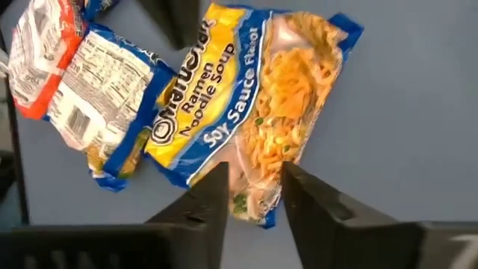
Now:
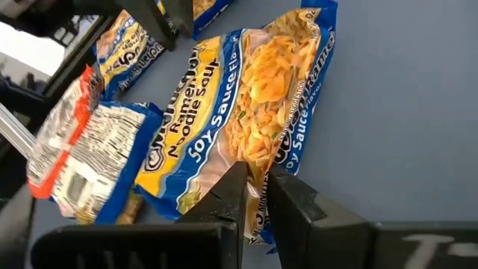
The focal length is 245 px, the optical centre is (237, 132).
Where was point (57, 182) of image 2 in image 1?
[53, 108]
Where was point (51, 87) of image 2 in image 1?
out of view
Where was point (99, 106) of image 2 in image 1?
[92, 33]
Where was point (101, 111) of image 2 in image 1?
[96, 41]
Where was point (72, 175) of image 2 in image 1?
[72, 109]
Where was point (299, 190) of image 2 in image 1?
on the gripper
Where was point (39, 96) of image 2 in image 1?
out of view
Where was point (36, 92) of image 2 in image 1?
out of view
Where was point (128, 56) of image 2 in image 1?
out of view
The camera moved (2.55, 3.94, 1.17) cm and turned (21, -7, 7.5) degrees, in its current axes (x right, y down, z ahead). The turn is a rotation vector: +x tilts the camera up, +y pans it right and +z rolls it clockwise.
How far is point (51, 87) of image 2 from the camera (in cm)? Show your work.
Same point in image 1: out of view, so can't triangulate
Depth by eye ≈ 41.4 cm
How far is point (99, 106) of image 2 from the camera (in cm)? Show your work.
Same point in image 1: (92, 33)
Lens distortion: small
Corrected for the turn = (92, 33) rotated by (-21, 7, -7.5) degrees = (132, 146)
Disparity in y = 146 − 106 = 40 px
Pixels from centre = 146 − 132 = 14 px
Depth = (focal length × move down − pixels from centre × move ahead) ÷ disparity = (245 × 3.94 − 14 × 1.17) ÷ 40 = (965.3 − 16.38) ÷ 40 = 948.92 ÷ 40 = 23.7 cm
